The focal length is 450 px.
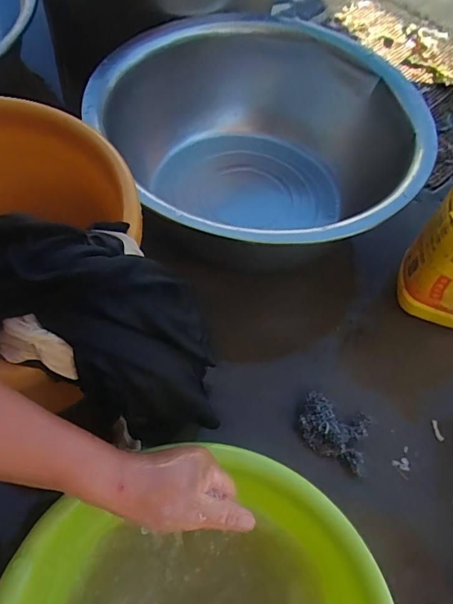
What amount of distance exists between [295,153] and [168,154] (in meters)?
0.244

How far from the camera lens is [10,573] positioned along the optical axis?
1.156 feet

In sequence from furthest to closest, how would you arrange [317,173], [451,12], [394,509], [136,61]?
1. [451,12]
2. [317,173]
3. [136,61]
4. [394,509]

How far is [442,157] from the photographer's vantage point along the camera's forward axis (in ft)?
3.324

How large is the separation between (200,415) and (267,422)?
210 mm

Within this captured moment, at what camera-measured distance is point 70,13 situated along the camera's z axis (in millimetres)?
912

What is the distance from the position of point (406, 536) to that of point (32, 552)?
0.458 meters

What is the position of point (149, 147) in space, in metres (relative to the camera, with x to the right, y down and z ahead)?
(-0.147, -0.288, 0.874)

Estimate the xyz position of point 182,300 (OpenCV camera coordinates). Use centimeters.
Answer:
(-3.8, 0.0, 37.8)

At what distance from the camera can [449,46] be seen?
1239mm

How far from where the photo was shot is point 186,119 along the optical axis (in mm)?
888

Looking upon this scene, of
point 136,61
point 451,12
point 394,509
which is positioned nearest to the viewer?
point 394,509

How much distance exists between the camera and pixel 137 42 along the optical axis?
2.598 feet

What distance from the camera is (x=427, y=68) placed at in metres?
1.180

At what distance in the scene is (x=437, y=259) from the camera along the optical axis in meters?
0.644

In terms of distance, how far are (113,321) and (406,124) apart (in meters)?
0.653

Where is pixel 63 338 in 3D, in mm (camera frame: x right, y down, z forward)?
(-131, 30, 352)

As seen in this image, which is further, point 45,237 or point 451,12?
point 451,12

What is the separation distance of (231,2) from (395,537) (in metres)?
0.964

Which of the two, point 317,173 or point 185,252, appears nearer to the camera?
point 185,252

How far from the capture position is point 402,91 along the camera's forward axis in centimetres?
79.7

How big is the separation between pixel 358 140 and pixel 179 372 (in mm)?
646

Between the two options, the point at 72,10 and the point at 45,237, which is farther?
the point at 72,10
